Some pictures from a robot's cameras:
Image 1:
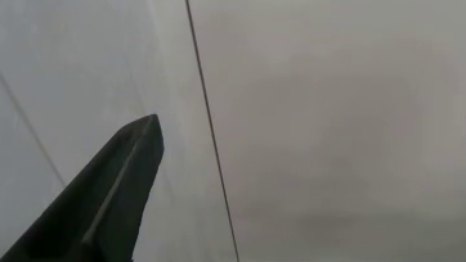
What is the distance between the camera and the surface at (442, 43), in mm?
406 millimeters
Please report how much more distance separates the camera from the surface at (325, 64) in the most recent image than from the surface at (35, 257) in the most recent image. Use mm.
353 millimeters
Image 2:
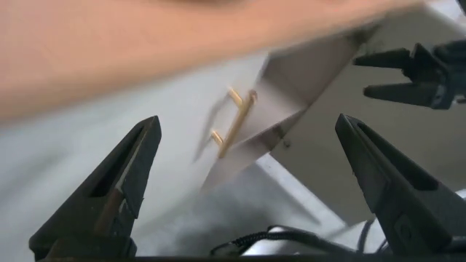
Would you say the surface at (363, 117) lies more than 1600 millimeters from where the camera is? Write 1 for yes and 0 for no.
0
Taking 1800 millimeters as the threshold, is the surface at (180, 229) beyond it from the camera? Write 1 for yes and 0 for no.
0
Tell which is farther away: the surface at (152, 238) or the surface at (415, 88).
The surface at (152, 238)
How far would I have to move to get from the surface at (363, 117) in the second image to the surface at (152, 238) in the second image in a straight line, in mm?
694 millimeters
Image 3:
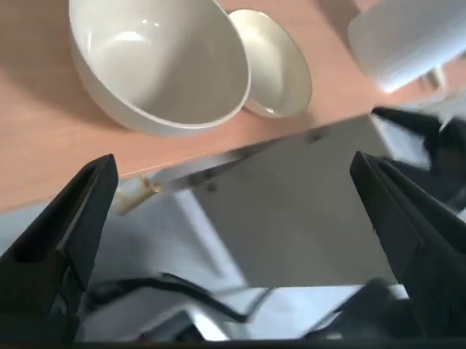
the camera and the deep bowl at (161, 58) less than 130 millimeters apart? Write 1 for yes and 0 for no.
0
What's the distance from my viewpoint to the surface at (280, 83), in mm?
374 millimeters
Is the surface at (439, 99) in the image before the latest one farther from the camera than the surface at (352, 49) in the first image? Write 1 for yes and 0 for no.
0
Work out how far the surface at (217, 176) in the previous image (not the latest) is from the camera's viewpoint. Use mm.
817 millimeters
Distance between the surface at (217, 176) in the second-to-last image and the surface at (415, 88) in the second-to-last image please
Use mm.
618 millimeters
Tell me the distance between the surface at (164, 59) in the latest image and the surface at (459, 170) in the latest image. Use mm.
312 millimeters
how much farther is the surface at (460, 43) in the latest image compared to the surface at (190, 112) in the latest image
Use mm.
240 millimeters
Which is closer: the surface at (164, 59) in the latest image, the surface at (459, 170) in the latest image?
The surface at (164, 59) in the latest image
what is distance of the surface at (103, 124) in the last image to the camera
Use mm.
238 millimeters
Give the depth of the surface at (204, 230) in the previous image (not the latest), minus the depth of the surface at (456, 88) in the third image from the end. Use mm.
341 millimeters
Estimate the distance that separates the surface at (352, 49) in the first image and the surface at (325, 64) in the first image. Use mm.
31 millimeters
